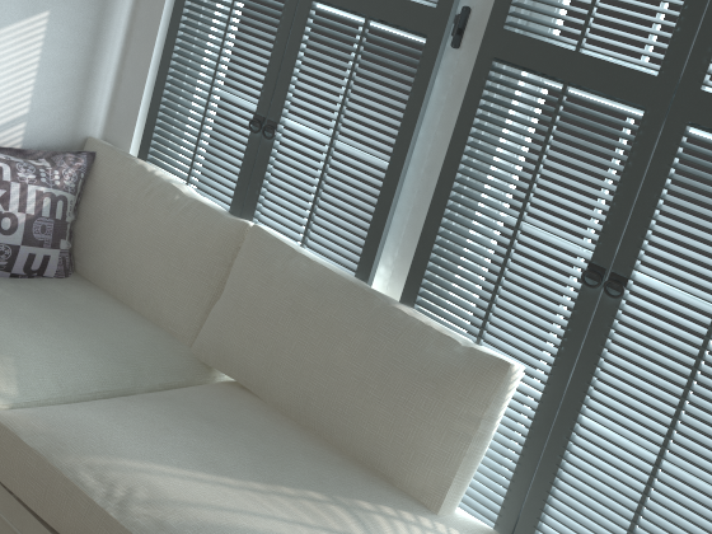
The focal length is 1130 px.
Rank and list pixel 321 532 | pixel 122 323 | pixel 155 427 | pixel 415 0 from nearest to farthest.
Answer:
1. pixel 321 532
2. pixel 155 427
3. pixel 415 0
4. pixel 122 323

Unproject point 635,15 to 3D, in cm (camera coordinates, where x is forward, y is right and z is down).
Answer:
(213, 51, -47)

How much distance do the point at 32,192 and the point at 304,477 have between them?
1096 mm

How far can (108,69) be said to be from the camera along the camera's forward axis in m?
3.07

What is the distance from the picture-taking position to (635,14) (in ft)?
7.00

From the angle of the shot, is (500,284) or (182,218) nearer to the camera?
(500,284)

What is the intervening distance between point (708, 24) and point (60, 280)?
1697 mm

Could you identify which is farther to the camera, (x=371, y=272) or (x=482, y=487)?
(x=371, y=272)

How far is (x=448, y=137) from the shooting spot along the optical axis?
2.46m

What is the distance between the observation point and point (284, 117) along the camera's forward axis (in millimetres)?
2705

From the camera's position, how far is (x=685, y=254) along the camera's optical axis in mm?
2082

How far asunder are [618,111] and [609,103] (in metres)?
0.12

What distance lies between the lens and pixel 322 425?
96.0 inches

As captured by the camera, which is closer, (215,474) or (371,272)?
(215,474)

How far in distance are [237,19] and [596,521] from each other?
156cm

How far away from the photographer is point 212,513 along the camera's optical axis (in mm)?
2011

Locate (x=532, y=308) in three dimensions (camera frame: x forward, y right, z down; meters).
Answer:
(2.29, 0.35, 0.08)

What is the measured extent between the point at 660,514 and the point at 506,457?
329mm

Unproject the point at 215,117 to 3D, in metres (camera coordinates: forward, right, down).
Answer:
(2.85, -0.36, -0.38)

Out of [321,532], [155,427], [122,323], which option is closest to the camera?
[321,532]

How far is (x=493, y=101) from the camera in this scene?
2326 mm

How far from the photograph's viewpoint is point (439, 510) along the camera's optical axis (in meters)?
2.28

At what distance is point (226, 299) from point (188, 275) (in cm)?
14
